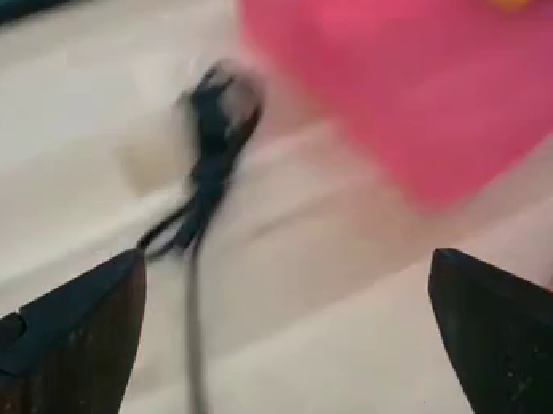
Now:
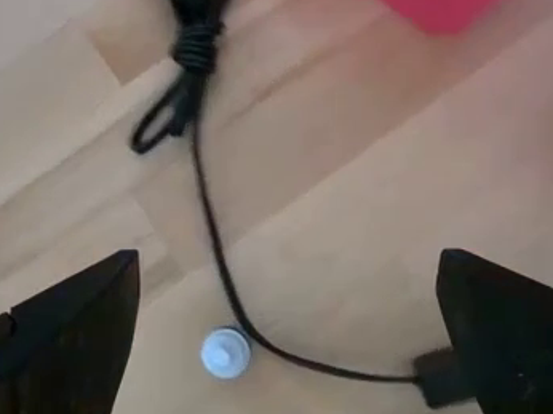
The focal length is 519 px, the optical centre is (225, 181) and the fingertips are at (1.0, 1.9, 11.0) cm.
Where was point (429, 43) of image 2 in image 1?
[417, 212]
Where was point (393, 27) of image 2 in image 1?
[388, 192]
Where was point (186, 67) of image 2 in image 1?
[199, 191]
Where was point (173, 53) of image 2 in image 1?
[190, 177]
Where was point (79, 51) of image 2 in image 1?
[103, 161]
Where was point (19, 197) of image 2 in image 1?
[20, 283]
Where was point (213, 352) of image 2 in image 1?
out of view
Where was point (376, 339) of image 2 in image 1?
out of view
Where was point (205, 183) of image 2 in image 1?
[196, 299]
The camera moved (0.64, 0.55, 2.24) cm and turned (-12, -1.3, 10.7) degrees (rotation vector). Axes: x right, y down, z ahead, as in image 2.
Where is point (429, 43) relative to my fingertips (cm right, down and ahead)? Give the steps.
In image 1: (417, 212)
Lens distortion: small
With the camera's turn undone = (417, 212) rotated by (12, 1.3, -10.7) degrees = (426, 65)
Shift in y = 65 − 43 = 22 px
Pixels from centre = 65 − 181 = -116 px
Depth = (focal length × move down − pixels from centre × move ahead) / shift = (519 × 0.55 − (-116) × 2.24) / 22 = (285.45 − (-259.84)) / 22 = 545.29 / 22 = 24.8 cm
Right of the camera = (x − centre x) × depth / focal length = (429 − 225) × 24.8 / 519 = 9.7 cm
Down from the camera = (y − centre y) × depth / focal length = (43 − 181) × 24.8 / 519 = -6.6 cm
Offset = (right, down, depth) − fingertips = (9.7, -6.6, 24.8) − (1.0, 1.9, 11.0) = (8.7, -8.5, 13.8) cm
If I closed now, would that point be between the fingertips? no
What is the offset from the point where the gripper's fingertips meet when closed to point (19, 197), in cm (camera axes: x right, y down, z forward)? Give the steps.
In image 1: (20, 283)
Lens distortion: small
With the camera's turn undone = (20, 283) rotated by (12, 1.3, -10.7) degrees = (50, 207)
Shift in x = 50 − 19 = 31 px
Pixels from centre = 50 − 225 = -175 px
Depth = (focal length × move right − pixels from centre × move ahead) / shift = (519 × 0.64 − (-175) × 2.24) / 31 = (332.16 − (-392)) / 31 = 724.16 / 31 = 23.4 cm
Right of the camera = (x − centre x) × depth / focal length = (19 − 225) × 23.4 / 519 = -9.3 cm
Down from the camera = (y − centre y) × depth / focal length = (197 − 181) × 23.4 / 519 = 0.7 cm
Offset = (right, down, depth) − fingertips = (-9.3, 0.7, 23.4) − (1.0, 1.9, 11.0) = (-10.3, -1.2, 12.4) cm
If I closed now, would that point be between the fingertips? no
